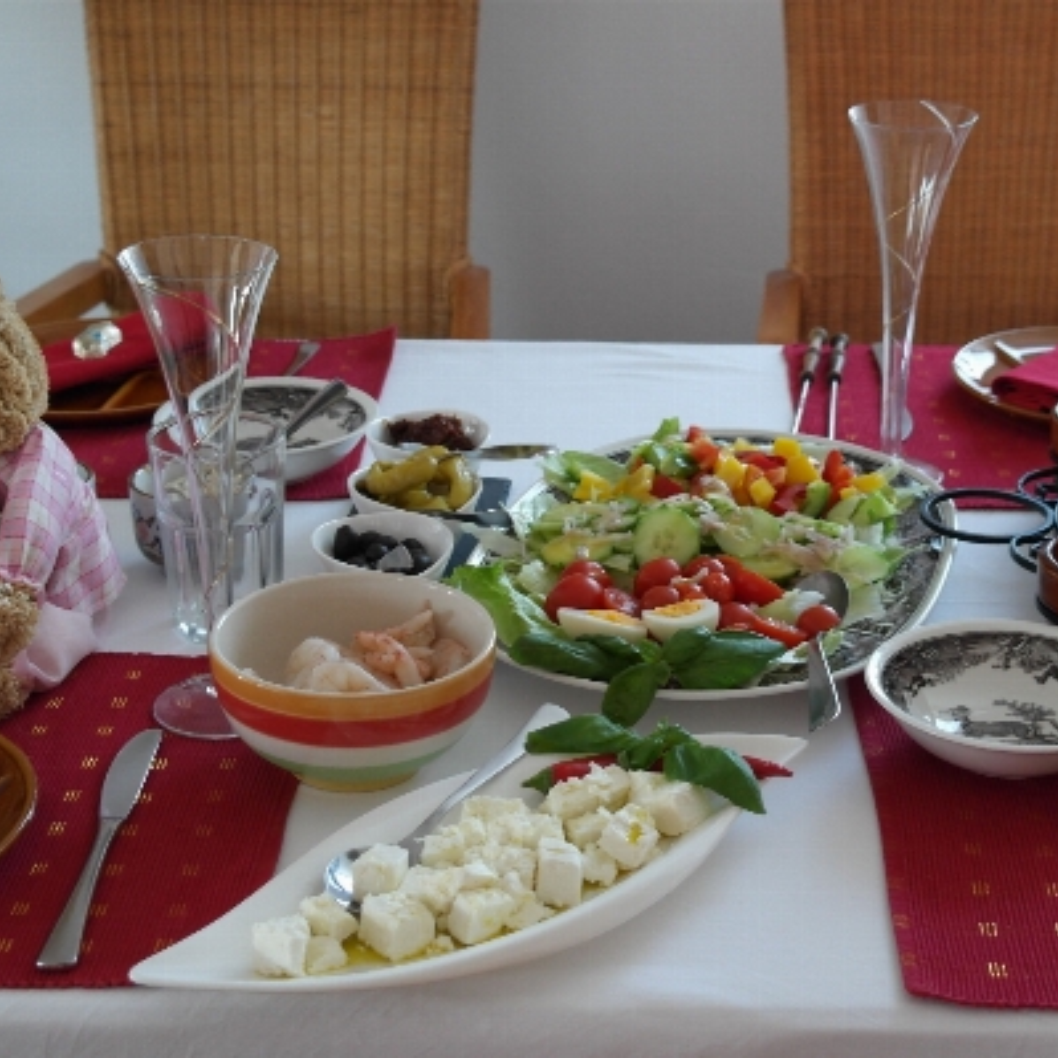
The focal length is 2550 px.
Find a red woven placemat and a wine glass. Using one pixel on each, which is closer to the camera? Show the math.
Red woven placemat: pixel (131, 436), depth ≈ 180.4 cm
Wine glass: pixel (205, 407), depth ≈ 137.4 cm
Compare the depths: 137.4 < 180.4
Closer: wine glass
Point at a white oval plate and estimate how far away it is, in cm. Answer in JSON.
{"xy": [393, 823], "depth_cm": 126.0}
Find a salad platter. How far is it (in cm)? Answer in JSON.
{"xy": [722, 531], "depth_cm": 154.5}
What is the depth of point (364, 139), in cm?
239.3
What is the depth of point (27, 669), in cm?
139.7
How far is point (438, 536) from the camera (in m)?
1.539
